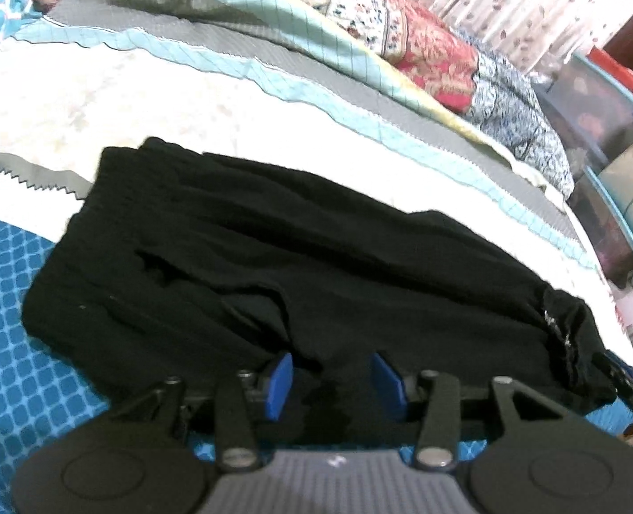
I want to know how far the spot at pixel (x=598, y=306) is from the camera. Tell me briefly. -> 52.2 cm, roughly.
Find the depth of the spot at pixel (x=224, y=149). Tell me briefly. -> Maybe 29.2 cm.
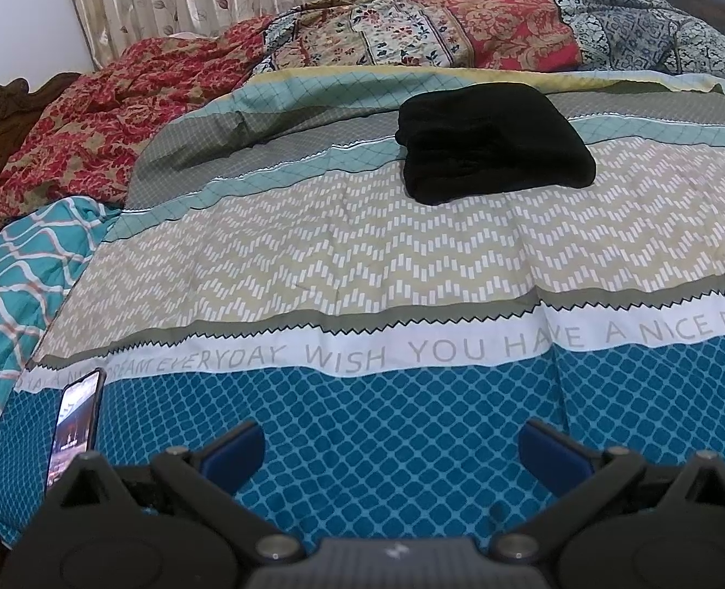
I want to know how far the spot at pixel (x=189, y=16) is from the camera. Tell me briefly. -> 107.2 cm, roughly.
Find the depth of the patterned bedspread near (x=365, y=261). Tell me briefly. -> Maybe 38.0 cm.
